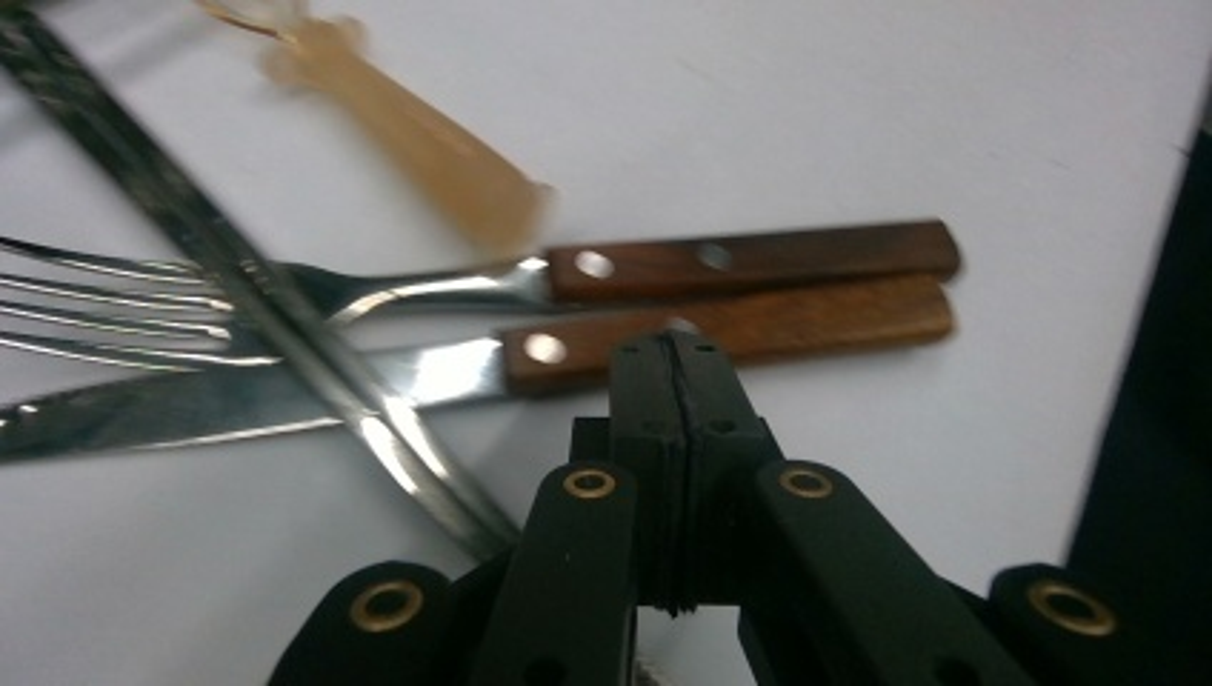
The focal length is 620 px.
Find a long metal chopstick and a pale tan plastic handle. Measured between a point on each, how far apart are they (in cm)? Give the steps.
Long metal chopstick: at (375, 413), depth ≈ 11.9 cm
Pale tan plastic handle: at (470, 178), depth ≈ 13.1 cm
Difference in the image plane ≈ 5.1 cm
Depth difference = 13.1 − 11.9 = 1.2 cm
Total distance = √(difference in the image plane² + depth difference²) = √(5.1² + 1.2²) = 5.2 cm
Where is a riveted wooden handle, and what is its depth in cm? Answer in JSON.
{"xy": [604, 272], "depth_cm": 13.2}
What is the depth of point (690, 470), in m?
0.078
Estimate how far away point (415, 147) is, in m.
0.134
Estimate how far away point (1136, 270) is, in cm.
16.4
